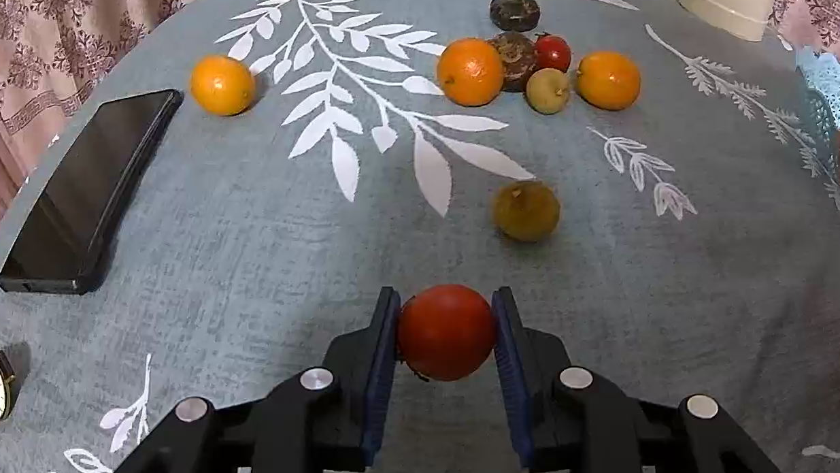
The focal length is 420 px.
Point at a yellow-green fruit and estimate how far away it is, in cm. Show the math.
Location: (524, 209)
Edges: (491, 211), (560, 211)
Span in the image = 560 − 491 = 69 px
Real span ≈ 2.9 cm
Distance = focal length × real span / span in the image = 420 × 2.9 / 69 = 17.7 cm
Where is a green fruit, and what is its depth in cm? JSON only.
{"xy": [547, 90], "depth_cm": 23.1}
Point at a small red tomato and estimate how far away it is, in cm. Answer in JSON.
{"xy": [553, 53], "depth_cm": 25.8}
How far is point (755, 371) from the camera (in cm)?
12.6
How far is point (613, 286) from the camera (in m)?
0.16
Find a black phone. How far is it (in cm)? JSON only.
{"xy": [93, 192], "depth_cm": 16.9}
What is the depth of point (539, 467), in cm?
6.3
